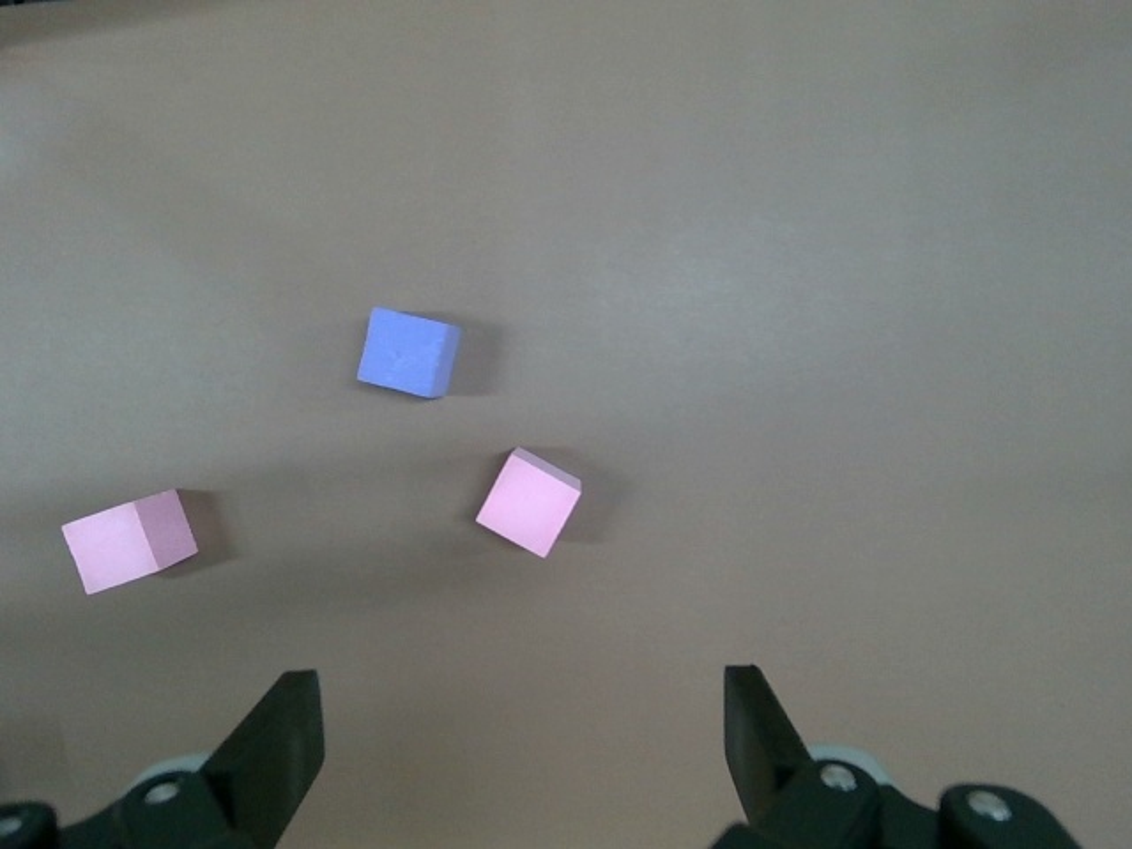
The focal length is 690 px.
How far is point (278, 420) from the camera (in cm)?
58.9
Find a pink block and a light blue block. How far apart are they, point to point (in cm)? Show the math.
Pink block: at (131, 540), depth: about 53.3 cm
Light blue block: at (411, 349), depth: about 52.0 cm
Offset in the image plane: about 26.8 cm
Depth offset = 53.3 - 52.0 = 1.3 cm
Total distance = sqrt(offset in the image plane^2 + depth offset^2) = sqrt(26.8^2 + 1.3^2) = 26.8 cm
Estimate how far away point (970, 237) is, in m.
0.565
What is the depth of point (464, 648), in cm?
60.6
